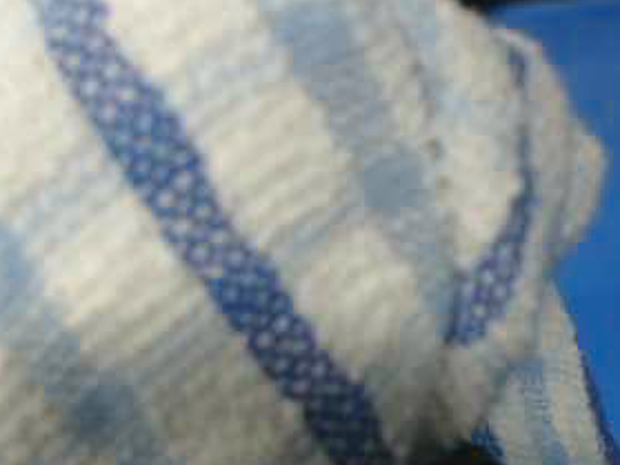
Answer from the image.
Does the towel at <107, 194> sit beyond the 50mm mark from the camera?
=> yes
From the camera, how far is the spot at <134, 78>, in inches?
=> approx. 3.8in
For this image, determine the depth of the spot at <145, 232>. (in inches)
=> approx. 3.8in
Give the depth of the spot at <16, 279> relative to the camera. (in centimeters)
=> approx. 9.5cm
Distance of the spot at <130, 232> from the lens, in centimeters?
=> approx. 9.6cm
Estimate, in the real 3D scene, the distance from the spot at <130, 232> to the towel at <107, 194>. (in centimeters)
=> approx. 0.3cm
